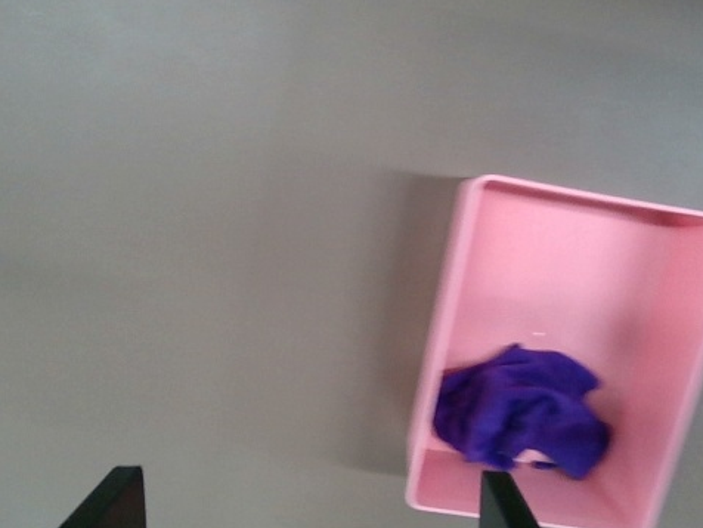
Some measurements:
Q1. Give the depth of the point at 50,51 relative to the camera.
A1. 0.55 metres

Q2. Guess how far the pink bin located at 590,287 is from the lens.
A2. 0.60 metres

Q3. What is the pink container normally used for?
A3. Holding or storing things

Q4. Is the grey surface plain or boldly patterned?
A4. Plain

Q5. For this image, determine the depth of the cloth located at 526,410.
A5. 0.57 metres

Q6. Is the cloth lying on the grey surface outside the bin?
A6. No, the cloth is inside the bin.

